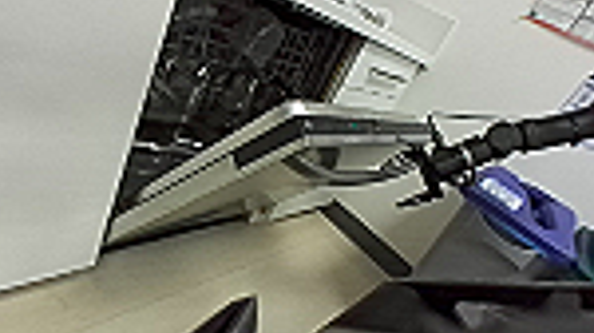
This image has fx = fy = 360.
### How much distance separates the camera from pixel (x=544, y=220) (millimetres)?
Approx. 1003 mm

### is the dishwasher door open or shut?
it's open, with the racks showing inside.

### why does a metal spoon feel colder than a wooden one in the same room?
metal conducts heat away from your hand faster than wood does.

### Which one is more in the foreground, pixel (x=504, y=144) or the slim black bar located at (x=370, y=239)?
Pixel (x=504, y=144)

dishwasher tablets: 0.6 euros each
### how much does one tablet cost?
0.6 euros

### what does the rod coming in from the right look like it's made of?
it looks like black plastic or coated metal.

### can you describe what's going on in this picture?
it's a tilted, blurry view of a kitchen appliance with racks inside, set among pale panels. a black rod with a thin cross-piece reaches in from the right, next to a blue-purple object. some dark shapes sit along the bottom edge.

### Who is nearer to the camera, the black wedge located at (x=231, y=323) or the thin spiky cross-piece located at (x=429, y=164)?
The black wedge

